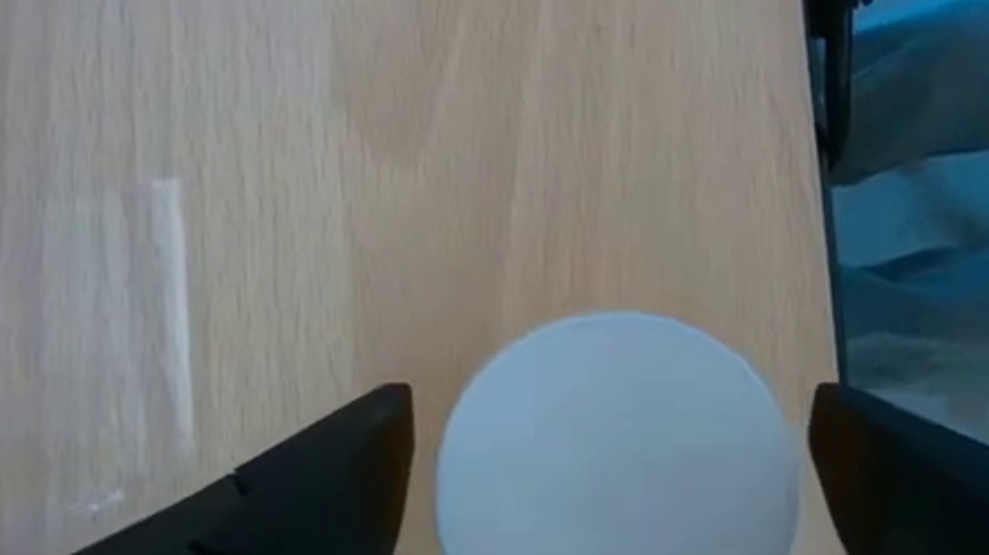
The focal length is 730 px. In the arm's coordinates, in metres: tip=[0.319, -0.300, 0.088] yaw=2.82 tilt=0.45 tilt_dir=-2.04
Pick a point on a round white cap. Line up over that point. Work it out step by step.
Round white cap: pixel (616, 495)
Spot straight below the gripper: (608, 424)
Gap right in the picture ≈ -0.002 m
Gap up in the picture ≈ -0.007 m
Picture right, in the arm's axes = (cos(yaw), sin(yaw)) = (cos(2.82), sin(2.82)) = (-0.949, 0.316)
Picture up, in the arm's axes = (-sin(yaw), cos(yaw)) = (-0.316, -0.949)
Move = gap right * picture right + gap up * picture up = -0.002 * (-0.949, 0.316) + (-0.007) * (-0.316, -0.949) = (0.004, 0.006) m
Goal = tip + move = (0.319, -0.300) + (0.004, 0.006) = (0.323, -0.294) m
Distance to move = sqrt(0.004^2 + 0.006^2) = 0.007 m
Lined up already (within 0.02 m)? 0.007 < 0.02, so yes
